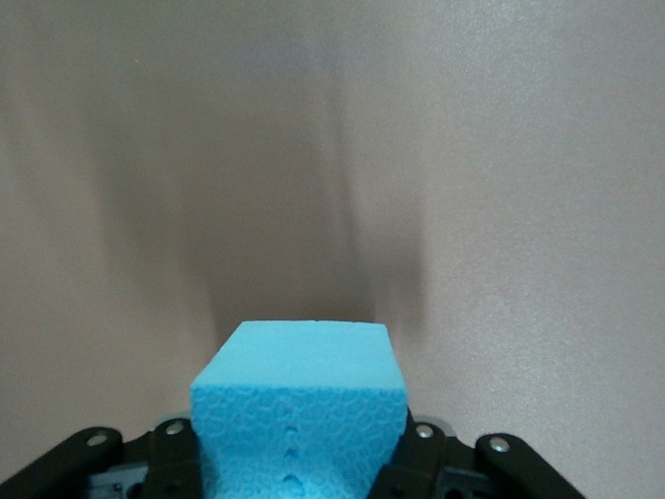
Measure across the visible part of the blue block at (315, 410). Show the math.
Physical size ≈ 5.7 cm
Edge pixels: (192, 410), (406, 410)
Size in pixels = 406 − 192 = 214 px
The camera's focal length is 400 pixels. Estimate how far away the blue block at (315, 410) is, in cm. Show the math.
Depth = focal length × physical size / size in pixels = 400 × 5.7 / 214 = 10.7 cm
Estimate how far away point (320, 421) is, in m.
0.104
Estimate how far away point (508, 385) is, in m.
0.171
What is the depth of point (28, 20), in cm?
18.0
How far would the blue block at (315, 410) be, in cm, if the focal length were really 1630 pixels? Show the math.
Depth = focal length × physical size / size in pixels = 1630 × 5.7 / 214 = 43.4 cm
